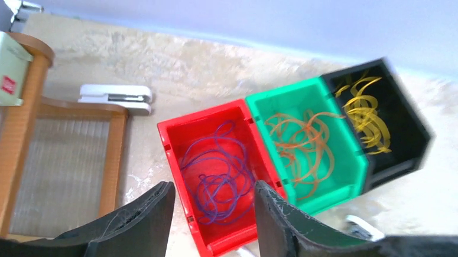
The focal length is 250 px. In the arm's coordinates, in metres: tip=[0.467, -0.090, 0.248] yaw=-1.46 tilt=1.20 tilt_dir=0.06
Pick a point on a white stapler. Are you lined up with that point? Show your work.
White stapler: at (131, 96)
Where the gripper would land if lowered vertically: (200, 218)
Error right in the image ≈ -0.110 m
Error up in the image ≈ 0.174 m
Image right, in the arm's axes = (cos(yaw), sin(yaw)) = (cos(-1.46), sin(-1.46)) = (0.111, -0.994)
Image up, in the arm's axes = (-sin(yaw), cos(yaw)) = (0.994, 0.111)
Move = error right · image right + error up · image up = -0.110 · (0.111, -0.994) + 0.174 · (0.994, 0.111) = (0.161, 0.129) m
New position = tip + move = (0.467, -0.090) + (0.161, 0.129) = (0.628, 0.039) m
Distance to move = √(0.161² + 0.129²) = 0.206 m
Lined up (within 0.02 m)? 0.206 ≥ 0.02, so no
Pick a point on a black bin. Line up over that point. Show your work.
Black bin: at (395, 163)
Where the gripper would land if lowered vertically: (200, 218)
Error right in the image ≈ 0.307 m
Error up in the image ≈ 0.085 m
Image right, in the arm's axes = (cos(yaw), sin(yaw)) = (cos(-1.46), sin(-1.46)) = (0.111, -0.994)
Image up, in the arm's axes = (-sin(yaw), cos(yaw)) = (0.994, 0.111)
Move = error right · image right + error up · image up = 0.307 · (0.111, -0.994) + 0.085 · (0.994, 0.111) = (0.119, -0.296) m
New position = tip + move = (0.467, -0.090) + (0.119, -0.296) = (0.586, -0.386) m
Distance to move = √(0.119² + (-0.296)²) = 0.319 m
Lined up before moving (within 0.02 m)? 0.319 ≥ 0.02, so no
